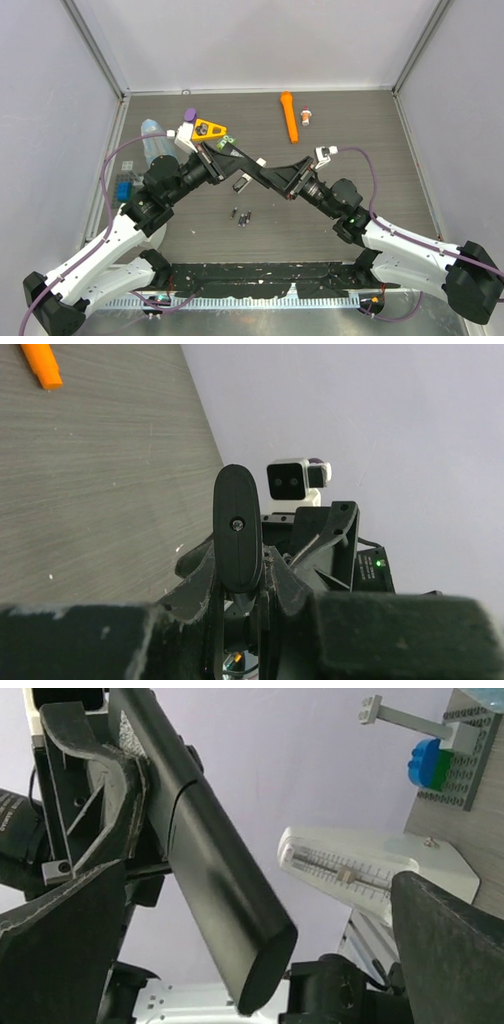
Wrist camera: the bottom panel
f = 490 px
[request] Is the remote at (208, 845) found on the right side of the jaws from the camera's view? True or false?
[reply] False.
